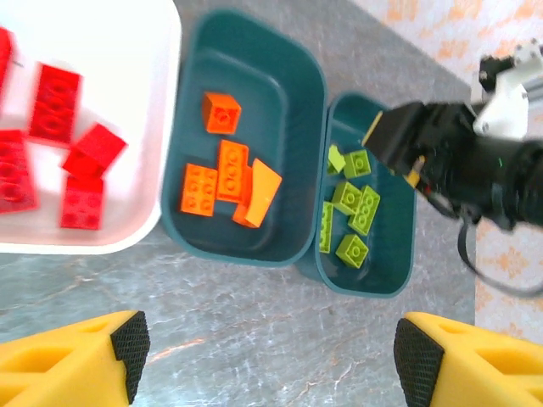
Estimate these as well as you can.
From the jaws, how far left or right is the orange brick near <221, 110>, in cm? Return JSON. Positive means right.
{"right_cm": -5.3}
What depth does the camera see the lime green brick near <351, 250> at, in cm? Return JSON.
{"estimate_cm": 43.6}
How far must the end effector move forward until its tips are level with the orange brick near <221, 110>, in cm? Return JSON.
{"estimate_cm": 28.8}
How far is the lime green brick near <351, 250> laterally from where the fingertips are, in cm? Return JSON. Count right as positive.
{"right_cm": 10.4}
